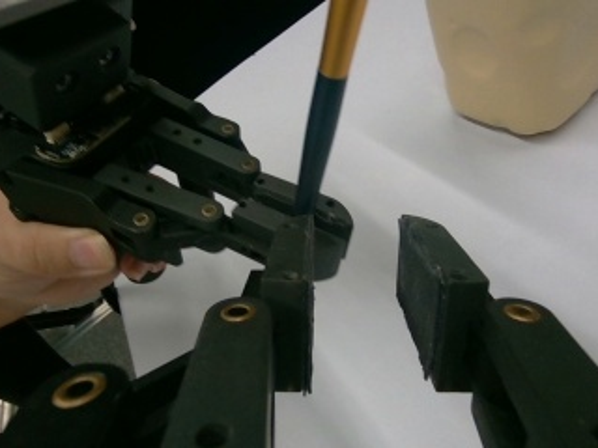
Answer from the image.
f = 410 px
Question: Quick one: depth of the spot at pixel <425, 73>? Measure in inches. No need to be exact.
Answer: 13 in

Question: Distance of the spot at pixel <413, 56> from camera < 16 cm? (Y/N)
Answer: N

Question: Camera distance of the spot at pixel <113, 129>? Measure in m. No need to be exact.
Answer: 0.16 m

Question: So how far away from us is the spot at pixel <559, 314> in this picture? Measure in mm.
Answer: 180 mm

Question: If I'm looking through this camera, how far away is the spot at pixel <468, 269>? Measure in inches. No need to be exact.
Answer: 3 in

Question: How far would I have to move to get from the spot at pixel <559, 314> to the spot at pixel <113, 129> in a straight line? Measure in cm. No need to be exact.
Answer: 21 cm

